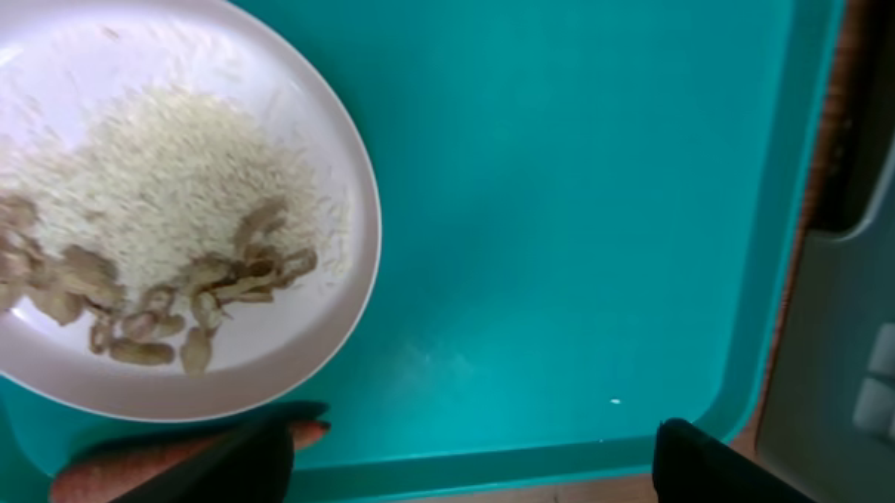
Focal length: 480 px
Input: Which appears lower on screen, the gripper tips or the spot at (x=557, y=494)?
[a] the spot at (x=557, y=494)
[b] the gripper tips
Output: [a]
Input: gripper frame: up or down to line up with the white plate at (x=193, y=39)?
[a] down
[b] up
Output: [b]
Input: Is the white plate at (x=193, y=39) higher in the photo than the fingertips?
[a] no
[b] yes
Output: [b]
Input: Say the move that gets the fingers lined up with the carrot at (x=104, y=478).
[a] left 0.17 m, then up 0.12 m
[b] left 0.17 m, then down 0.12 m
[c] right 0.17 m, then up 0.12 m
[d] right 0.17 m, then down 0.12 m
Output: [b]
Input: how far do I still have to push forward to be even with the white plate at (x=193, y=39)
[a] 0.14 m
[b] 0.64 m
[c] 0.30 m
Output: [a]
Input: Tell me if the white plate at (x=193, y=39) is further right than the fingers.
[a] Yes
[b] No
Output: [b]
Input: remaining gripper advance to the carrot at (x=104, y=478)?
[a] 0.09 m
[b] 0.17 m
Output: [a]
